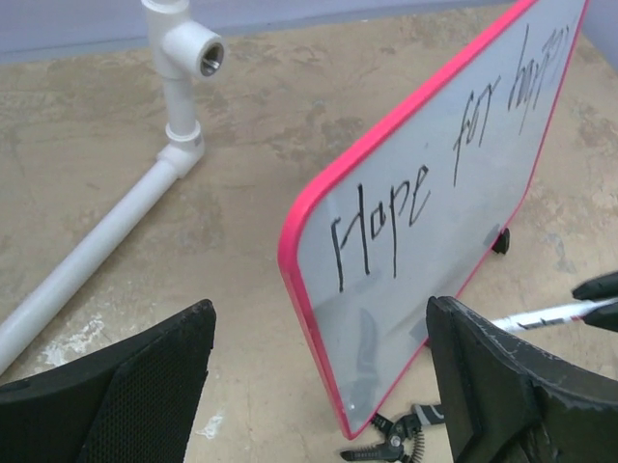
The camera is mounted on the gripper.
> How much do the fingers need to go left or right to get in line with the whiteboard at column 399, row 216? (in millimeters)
Right 34 millimeters.
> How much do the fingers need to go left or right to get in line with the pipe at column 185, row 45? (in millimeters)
Left 114 millimeters.
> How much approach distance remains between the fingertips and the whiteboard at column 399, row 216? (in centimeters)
About 6.9 centimeters.
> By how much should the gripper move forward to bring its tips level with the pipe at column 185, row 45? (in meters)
About 0.231 meters.
